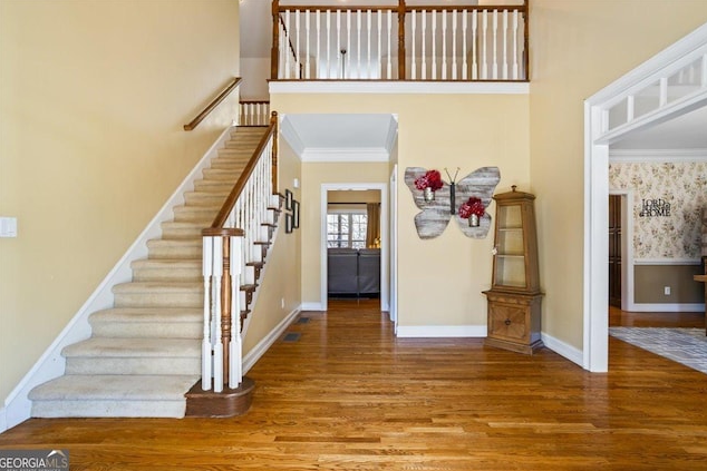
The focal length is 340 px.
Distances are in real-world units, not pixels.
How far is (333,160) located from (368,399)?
4083mm

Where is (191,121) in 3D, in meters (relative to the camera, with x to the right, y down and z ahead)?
(-1.98, -1.39, 4.19)

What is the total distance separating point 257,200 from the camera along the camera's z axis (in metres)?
3.37

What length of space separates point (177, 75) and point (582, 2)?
418 centimetres

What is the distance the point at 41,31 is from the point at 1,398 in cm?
235

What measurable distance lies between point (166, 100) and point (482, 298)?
13.9ft

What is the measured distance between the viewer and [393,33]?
6675 mm

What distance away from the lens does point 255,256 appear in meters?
3.25

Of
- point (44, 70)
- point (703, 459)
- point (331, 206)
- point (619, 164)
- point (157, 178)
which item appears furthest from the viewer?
point (331, 206)

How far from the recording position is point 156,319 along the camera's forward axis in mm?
2716

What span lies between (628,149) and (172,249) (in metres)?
6.72

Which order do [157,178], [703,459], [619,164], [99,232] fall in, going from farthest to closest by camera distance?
[619,164] → [157,178] → [99,232] → [703,459]

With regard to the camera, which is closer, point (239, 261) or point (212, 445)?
point (212, 445)

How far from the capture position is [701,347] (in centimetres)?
369

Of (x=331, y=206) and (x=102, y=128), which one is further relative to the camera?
(x=331, y=206)

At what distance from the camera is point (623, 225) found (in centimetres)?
573

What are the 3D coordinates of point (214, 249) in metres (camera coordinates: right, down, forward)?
(-0.91, 0.10, 2.25)

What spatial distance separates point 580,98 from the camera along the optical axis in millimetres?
3138

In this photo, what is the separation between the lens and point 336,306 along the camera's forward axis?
606 centimetres

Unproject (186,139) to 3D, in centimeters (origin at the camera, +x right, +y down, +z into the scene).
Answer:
(-200, -115, 412)

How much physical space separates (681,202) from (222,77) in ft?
24.7

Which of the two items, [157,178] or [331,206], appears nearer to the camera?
[157,178]

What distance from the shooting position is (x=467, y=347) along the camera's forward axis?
12.1 ft
